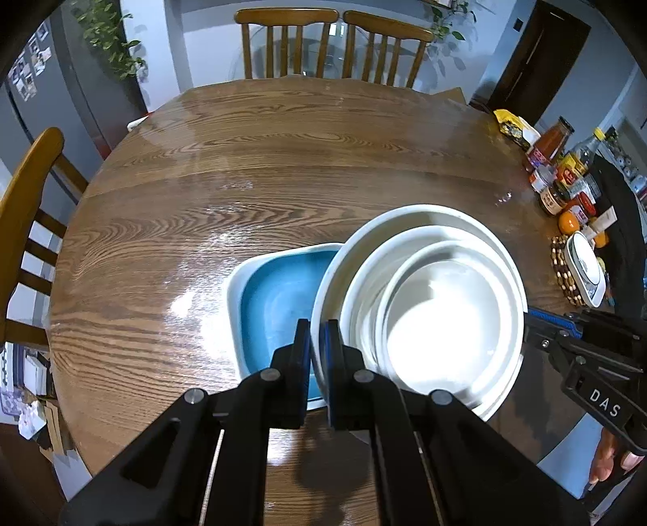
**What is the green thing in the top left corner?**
It is a leafy plant hanging down beside the wall.

**distance camera the yellow packet near (x=512, y=126)**
44 centimeters.

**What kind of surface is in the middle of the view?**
A round wooden table

**Which has the larger depth value, the blue square dish near (x=275, y=300) or point (x=198, y=141)?**
Point (x=198, y=141).

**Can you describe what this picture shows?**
A black gripper reaches over a wooden dining table towards a stack of white bowls beside a blue-lined dish, with bottles and jars along the right edge and chairs around it.

